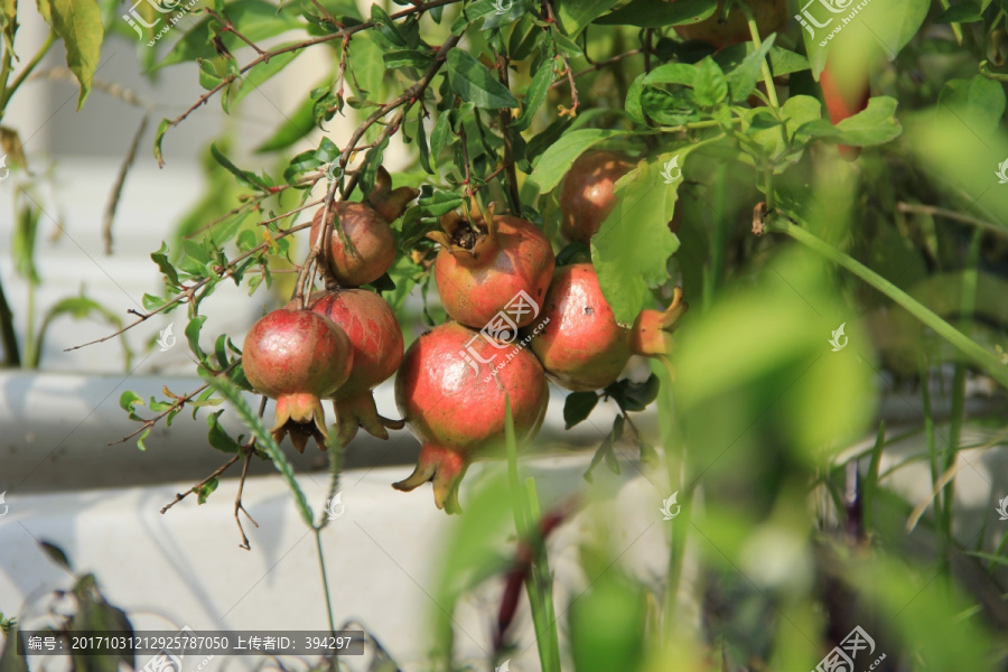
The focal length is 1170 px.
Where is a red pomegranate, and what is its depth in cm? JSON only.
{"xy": [465, 403], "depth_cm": 56.2}
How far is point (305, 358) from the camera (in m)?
0.521
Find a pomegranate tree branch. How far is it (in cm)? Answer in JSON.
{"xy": [355, 178], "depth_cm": 58.2}
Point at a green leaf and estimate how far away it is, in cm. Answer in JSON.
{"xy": [638, 235], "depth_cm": 55.7}
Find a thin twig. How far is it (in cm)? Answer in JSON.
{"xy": [194, 288], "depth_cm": 57.5}
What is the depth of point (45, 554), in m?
0.691
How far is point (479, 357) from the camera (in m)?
0.567
